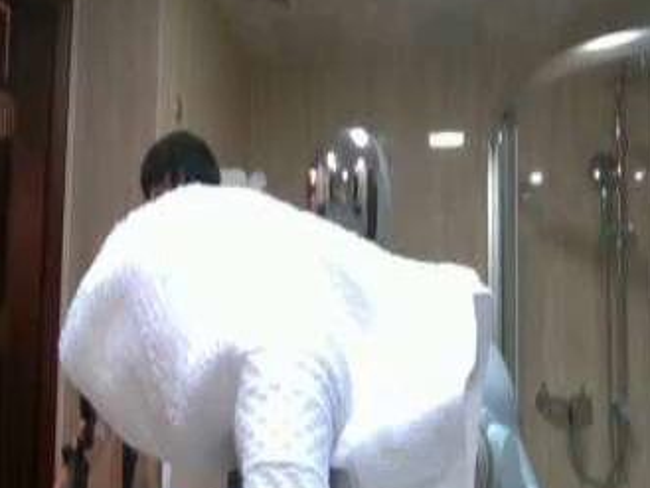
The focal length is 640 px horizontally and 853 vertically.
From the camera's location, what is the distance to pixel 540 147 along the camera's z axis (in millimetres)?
2315

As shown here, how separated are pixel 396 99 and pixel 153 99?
1171mm

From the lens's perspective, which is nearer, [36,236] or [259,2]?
[36,236]

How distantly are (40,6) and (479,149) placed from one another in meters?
1.673

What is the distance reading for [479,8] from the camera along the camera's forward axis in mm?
2502

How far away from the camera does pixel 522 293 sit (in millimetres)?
2291

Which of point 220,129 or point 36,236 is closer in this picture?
point 36,236

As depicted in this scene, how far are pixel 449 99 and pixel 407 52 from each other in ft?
0.752

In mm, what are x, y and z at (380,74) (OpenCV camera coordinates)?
(237, -537, 2729)

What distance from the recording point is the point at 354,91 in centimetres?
273.8

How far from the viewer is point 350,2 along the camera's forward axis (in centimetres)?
245.1

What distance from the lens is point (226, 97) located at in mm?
2463

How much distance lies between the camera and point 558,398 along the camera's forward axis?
7.328 feet

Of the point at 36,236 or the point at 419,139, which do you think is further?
the point at 419,139

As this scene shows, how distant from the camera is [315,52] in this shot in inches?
109.30

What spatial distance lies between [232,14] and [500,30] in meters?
1.067

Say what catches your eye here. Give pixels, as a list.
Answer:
- small white bunched towel (273, 344)

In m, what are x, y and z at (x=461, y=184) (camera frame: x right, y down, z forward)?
(0.554, -0.182, 2.647)
